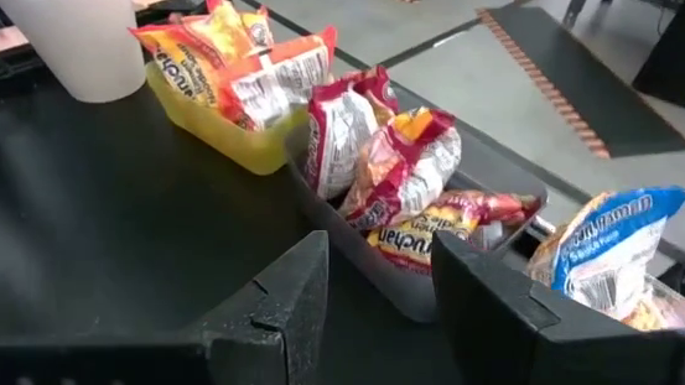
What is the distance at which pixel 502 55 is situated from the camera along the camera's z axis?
89.80 inches

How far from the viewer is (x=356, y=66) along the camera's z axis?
2.169 meters

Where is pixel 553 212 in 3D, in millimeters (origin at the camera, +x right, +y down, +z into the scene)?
(788, 74, 1493)

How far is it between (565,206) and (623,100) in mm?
902

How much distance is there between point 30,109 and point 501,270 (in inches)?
23.44

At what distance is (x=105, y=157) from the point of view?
439 millimetres

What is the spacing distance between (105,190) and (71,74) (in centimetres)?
16.6

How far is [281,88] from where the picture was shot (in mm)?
380

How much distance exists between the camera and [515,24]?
2550mm

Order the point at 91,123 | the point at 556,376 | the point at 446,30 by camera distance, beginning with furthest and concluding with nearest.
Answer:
the point at 446,30 > the point at 91,123 > the point at 556,376

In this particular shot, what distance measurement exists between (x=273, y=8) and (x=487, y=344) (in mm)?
2897

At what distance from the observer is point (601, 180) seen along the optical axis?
5.295ft

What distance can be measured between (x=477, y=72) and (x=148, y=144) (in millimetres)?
2036

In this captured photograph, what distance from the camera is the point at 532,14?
8.698 ft

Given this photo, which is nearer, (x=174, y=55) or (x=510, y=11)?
(x=174, y=55)

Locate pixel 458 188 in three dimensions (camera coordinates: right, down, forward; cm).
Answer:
(11.1, -0.4, 38.2)

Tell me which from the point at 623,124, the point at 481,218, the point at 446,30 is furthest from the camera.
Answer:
the point at 446,30

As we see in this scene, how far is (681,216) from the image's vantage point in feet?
4.937

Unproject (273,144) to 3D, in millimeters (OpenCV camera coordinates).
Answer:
(-69, -48, 405)

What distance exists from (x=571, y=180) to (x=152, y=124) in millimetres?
1614

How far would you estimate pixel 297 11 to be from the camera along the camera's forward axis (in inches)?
102.77

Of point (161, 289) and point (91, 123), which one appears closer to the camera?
point (161, 289)

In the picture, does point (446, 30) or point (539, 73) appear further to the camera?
point (446, 30)
